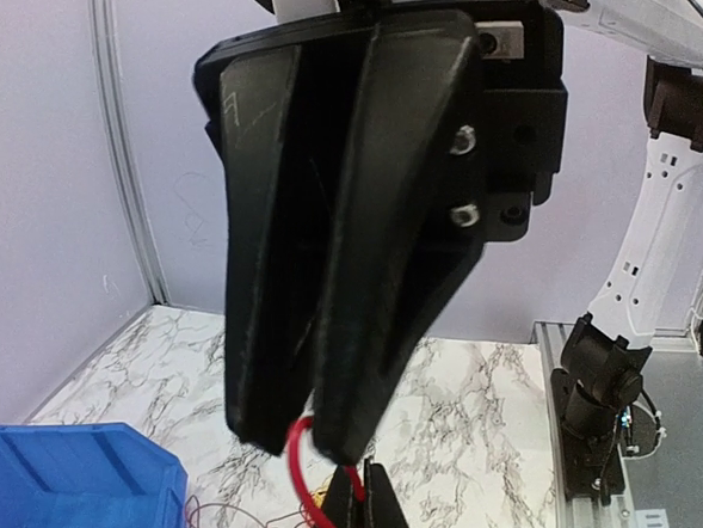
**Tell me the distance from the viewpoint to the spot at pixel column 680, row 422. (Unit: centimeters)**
36.2 centimeters

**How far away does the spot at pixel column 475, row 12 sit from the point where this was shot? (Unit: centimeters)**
8.0 centimeters

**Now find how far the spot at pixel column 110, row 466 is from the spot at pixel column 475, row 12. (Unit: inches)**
18.1 inches

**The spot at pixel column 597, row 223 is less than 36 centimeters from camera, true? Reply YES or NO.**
NO

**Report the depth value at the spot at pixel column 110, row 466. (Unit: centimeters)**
32.9 centimeters

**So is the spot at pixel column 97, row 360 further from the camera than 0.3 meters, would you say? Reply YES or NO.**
YES

